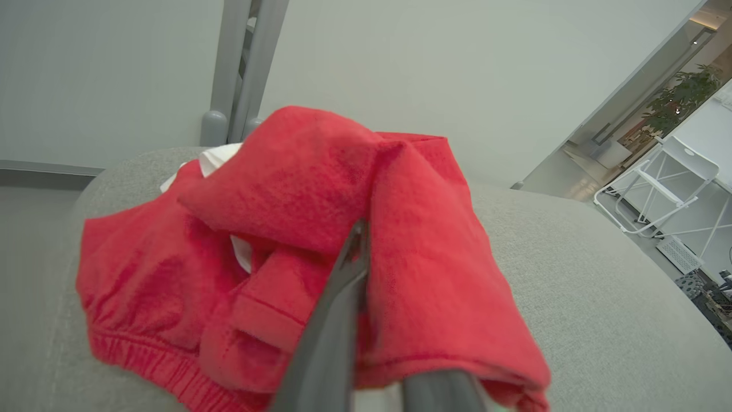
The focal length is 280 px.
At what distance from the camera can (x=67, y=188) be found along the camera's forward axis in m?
0.51

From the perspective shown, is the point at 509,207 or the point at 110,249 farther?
the point at 509,207

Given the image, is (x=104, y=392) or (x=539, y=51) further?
(x=539, y=51)

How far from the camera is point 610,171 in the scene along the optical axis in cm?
323.9

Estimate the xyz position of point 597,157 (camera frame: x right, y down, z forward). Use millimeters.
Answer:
(2844, -572, 3346)

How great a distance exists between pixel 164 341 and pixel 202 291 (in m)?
0.03

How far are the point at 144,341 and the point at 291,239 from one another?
81 millimetres

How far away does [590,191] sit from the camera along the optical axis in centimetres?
267.1

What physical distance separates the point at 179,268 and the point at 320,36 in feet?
1.51

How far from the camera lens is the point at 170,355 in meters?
0.12

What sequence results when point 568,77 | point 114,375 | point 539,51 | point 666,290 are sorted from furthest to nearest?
point 568,77 → point 539,51 → point 666,290 → point 114,375

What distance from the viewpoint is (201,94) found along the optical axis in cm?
46.4

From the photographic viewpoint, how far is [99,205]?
203 millimetres

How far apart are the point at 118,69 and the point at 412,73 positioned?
496 mm

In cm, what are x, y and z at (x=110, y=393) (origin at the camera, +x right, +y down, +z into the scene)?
(-12.2, 9.1, 12.7)

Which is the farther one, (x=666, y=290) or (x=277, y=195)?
(x=666, y=290)

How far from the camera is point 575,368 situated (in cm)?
24.9

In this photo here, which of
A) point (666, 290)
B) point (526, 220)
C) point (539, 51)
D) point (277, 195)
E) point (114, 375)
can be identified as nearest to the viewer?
point (277, 195)

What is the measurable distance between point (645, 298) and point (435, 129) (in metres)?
0.52

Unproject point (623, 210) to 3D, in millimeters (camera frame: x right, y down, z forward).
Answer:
(2374, 54, 2490)

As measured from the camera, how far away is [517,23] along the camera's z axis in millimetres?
560

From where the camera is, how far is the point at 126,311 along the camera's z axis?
116 millimetres

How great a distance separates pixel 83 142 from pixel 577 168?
391.5cm
